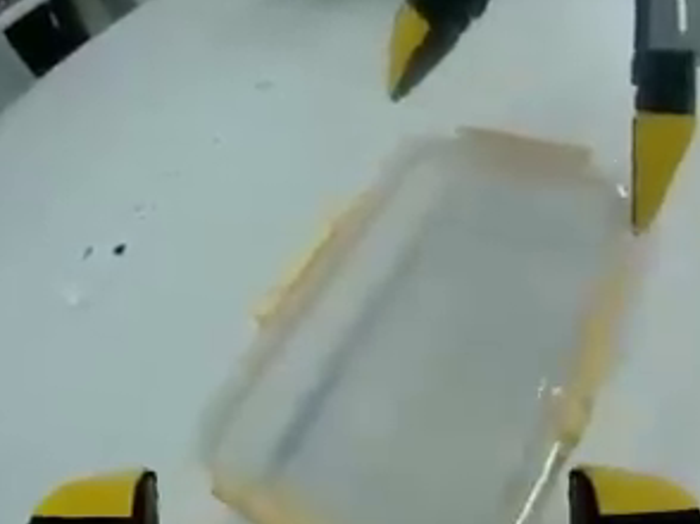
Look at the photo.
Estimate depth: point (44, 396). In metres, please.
0.267 metres
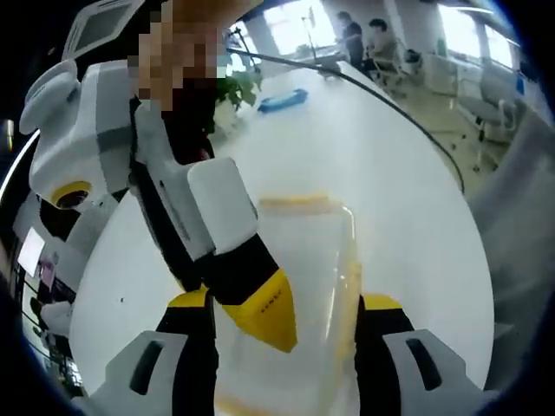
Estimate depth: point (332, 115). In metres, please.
0.409 metres
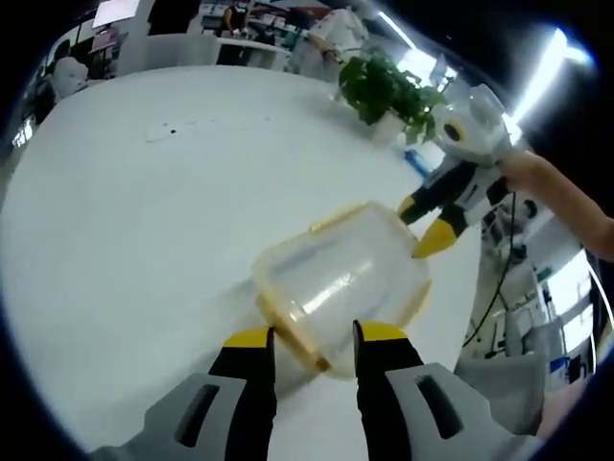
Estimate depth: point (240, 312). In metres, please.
0.165 metres
